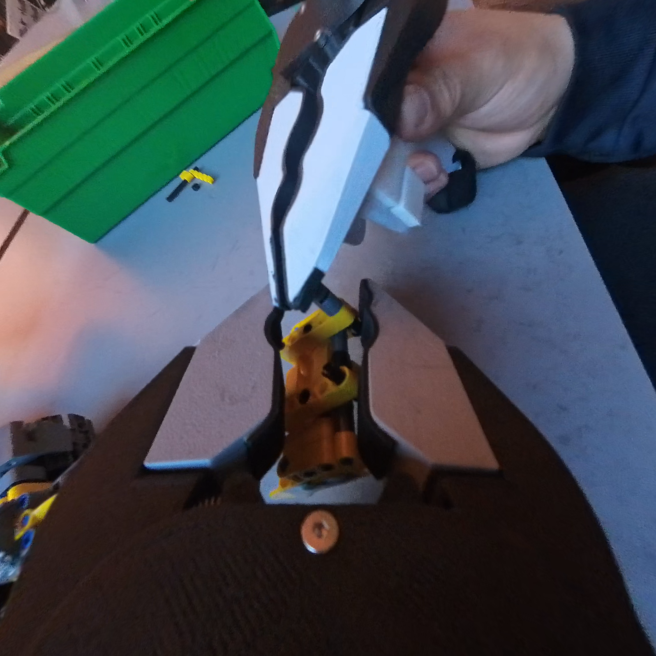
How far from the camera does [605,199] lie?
24.1 centimetres

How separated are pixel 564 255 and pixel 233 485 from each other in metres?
0.194

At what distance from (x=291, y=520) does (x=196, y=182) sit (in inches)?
13.62

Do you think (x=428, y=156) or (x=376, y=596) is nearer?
(x=376, y=596)

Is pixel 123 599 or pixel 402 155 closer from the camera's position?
pixel 123 599

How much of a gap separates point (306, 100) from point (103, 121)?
249mm

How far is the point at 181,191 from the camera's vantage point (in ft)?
1.039

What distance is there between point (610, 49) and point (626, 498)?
193 mm

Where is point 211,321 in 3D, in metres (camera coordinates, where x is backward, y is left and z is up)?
(-0.231, 0.086, 0.006)

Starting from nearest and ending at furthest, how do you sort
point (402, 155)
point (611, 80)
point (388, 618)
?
point (388, 618) → point (402, 155) → point (611, 80)

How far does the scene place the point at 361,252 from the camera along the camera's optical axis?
0.213 m

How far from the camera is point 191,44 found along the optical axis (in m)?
0.260

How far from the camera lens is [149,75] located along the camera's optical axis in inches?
10.17

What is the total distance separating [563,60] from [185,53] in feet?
0.954

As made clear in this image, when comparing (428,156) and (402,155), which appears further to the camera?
(428,156)

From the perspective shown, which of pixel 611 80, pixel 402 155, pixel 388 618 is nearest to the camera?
pixel 388 618

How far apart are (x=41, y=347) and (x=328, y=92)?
0.329 m

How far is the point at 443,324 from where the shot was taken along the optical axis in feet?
0.576

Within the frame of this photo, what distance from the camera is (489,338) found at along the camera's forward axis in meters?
0.165

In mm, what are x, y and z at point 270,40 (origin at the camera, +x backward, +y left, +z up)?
(-296, 58, 287)

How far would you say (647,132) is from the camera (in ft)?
0.517

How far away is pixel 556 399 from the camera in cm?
14.6

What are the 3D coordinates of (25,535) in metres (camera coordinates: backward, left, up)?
(-0.122, 0.115, -0.078)
